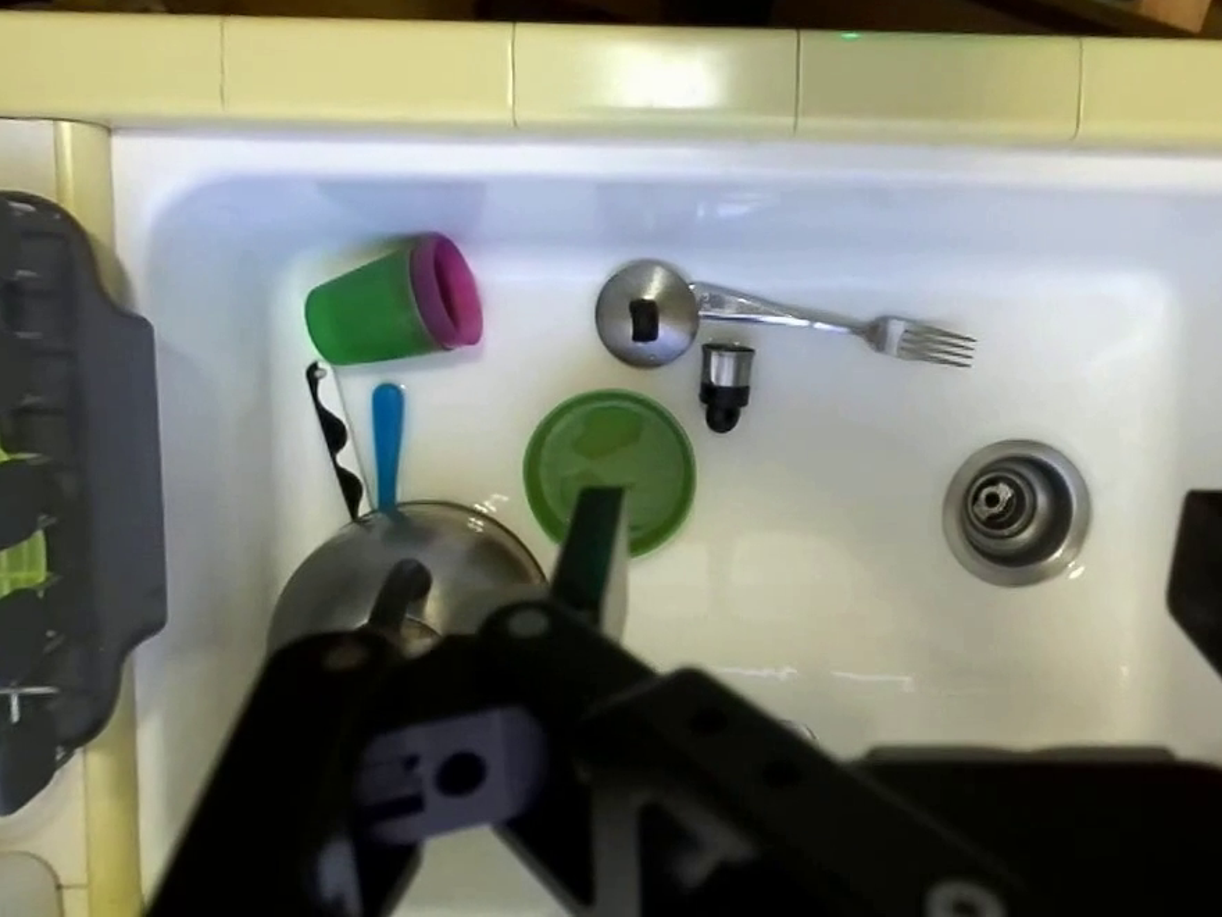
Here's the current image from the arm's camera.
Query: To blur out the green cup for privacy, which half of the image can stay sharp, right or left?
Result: Right
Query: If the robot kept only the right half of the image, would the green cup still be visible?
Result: No
